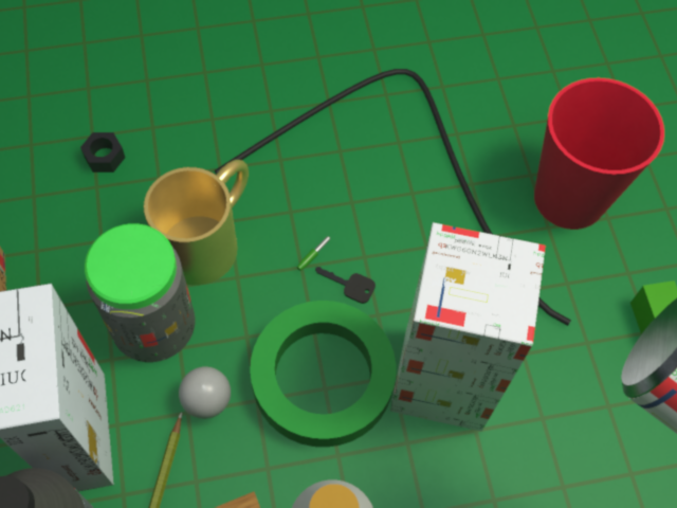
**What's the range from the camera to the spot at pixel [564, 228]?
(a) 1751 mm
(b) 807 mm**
(b) 807 mm

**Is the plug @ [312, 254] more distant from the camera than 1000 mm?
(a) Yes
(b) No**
(b) No

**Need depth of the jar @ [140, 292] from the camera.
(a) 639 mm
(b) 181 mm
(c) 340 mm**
(a) 639 mm

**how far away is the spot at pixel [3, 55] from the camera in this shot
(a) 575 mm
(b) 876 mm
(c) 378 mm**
(b) 876 mm

